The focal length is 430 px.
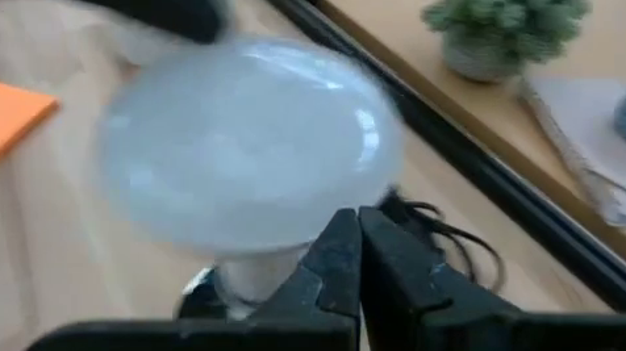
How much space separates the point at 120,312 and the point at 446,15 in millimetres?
362

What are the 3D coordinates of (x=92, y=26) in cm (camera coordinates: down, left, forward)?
(-16.1, 23.8, 45.7)

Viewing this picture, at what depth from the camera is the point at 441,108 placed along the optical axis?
442mm

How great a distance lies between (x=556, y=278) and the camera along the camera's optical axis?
0.292 m

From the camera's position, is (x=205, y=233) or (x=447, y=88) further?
(x=447, y=88)

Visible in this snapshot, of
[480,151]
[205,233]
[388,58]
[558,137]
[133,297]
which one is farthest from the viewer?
[388,58]

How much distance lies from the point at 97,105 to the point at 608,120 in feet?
1.566

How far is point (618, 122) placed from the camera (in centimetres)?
39.4

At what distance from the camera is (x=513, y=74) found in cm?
40.7

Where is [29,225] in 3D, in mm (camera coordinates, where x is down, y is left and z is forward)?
(33, 191, 290)

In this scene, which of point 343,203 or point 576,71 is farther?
point 576,71

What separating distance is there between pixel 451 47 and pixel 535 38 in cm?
7.9

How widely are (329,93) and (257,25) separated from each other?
0.367 metres

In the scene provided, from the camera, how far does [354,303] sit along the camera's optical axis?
0.206ft

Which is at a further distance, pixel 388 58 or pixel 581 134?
pixel 388 58

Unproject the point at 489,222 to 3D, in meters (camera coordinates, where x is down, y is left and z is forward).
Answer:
(0.035, -0.133, 0.320)

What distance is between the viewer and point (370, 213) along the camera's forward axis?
100mm

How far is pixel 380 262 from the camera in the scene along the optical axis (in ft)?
0.256

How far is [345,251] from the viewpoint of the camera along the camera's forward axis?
80 millimetres

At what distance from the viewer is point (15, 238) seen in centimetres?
28.3

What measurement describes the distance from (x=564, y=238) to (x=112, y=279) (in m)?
0.303

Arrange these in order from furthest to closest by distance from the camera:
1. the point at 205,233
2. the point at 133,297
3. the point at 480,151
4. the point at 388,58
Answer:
the point at 388,58 > the point at 480,151 > the point at 133,297 > the point at 205,233

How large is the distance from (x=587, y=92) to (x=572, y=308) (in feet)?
0.856
